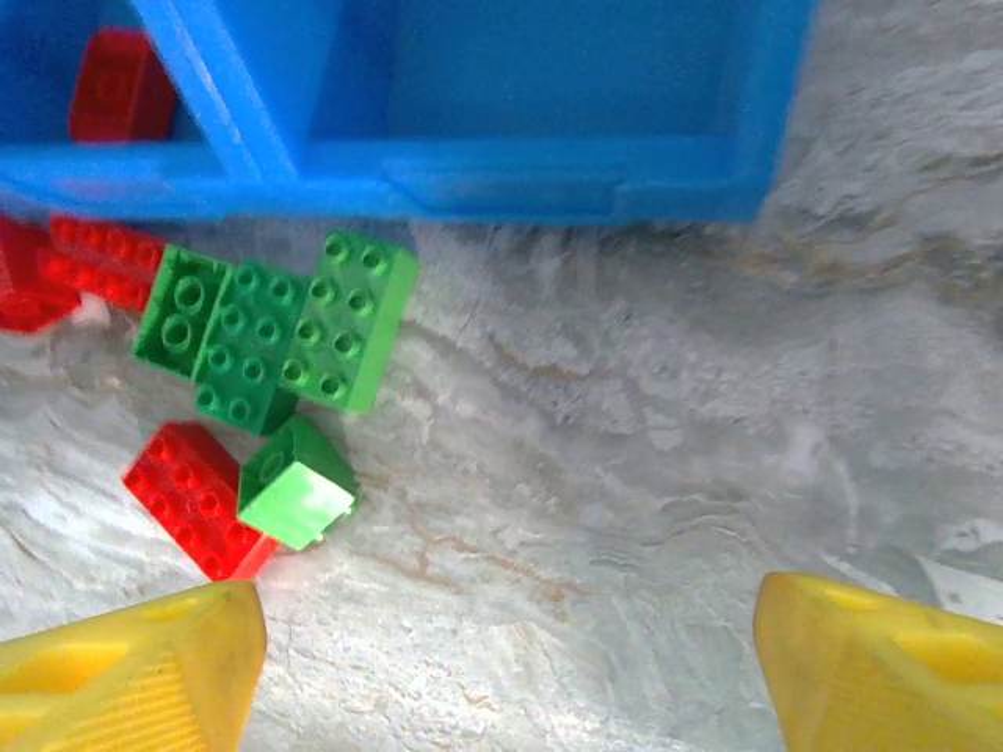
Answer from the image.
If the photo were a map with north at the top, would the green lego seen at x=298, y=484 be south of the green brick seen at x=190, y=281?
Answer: yes
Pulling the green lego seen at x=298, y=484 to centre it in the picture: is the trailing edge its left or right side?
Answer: left
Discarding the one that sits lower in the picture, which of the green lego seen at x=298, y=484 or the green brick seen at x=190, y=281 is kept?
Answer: the green brick
